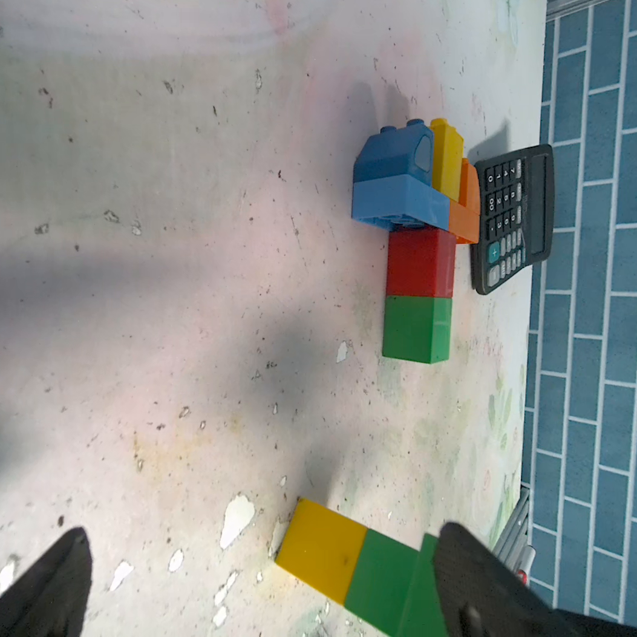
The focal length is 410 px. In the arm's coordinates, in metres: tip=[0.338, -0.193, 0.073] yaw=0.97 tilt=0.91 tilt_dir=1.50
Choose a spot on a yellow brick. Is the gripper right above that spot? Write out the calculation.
Yellow brick: pixel (323, 542)
Spot straight below the gripper: (128, 455)
Offset right in the picture ≈ 0.085 m
Offset up in the picture ≈ -0.060 m
Picture right, in the arm's axes = (cos(yaw), sin(yaw)) = (cos(0.97), sin(0.97)) = (0.565, 0.825)
Picture up, in the arm's axes = (-sin(yaw), cos(yaw)) = (-0.825, 0.565)
Move = offset right * picture right + offset up * picture up = 0.085 * (0.565, 0.825) + (-0.060) * (-0.825, 0.565) = (0.098, 0.036) m
New position = tip + move = (0.338, -0.193) + (0.098, 0.036) = (0.436, -0.157) m
Length of the move = sqrt(0.098^2 + 0.036^2) = 0.104 m
Lined up (within 0.02 m)? 0.104 >= 0.02, so no
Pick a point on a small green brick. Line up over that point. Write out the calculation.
Small green brick: pixel (416, 328)
Spot straight below the gripper: (128, 455)
Offset right in the picture ≈ 0.180 m
Offset up in the picture ≈ 0.024 m
Picture right, in the arm's axes = (cos(yaw), sin(yaw)) = (cos(0.97), sin(0.97)) = (0.565, 0.825)
Picture up, in the arm's axes = (-sin(yaw), cos(yaw)) = (-0.825, 0.565)
Move = offset right * picture right + offset up * picture up = 0.180 * (0.565, 0.825) + 0.024 * (-0.825, 0.565) = (0.082, 0.162) m
New position = tip + move = (0.338, -0.193) + (0.082, 0.162) = (0.420, -0.031) m
Length of the move = sqrt(0.082^2 + 0.162^2) = 0.182 m
Lined up already (within 0.02 m)? 0.182 >= 0.02, so no
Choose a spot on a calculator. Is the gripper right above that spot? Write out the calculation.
Calculator: pixel (516, 176)
Spot straight below the gripper: (128, 455)
Offset right in the picture ≈ 0.407 m
Offset up in the picture ≈ 0.146 m
Picture right, in the arm's axes = (cos(yaw), sin(yaw)) = (cos(0.97), sin(0.97)) = (0.565, 0.825)
Picture up, in the arm's axes = (-sin(yaw), cos(yaw)) = (-0.825, 0.565)
Move = offset right * picture right + offset up * picture up = 0.407 * (0.565, 0.825) + 0.146 * (-0.825, 0.565) = (0.110, 0.418) m
New position = tip + move = (0.338, -0.193) + (0.110, 0.418) = (0.448, 0.225) m
Length of the move = sqrt(0.110^2 + 0.418^2) = 0.432 m
Lined up (within 0.02 m)? 0.432 >= 0.02, so no
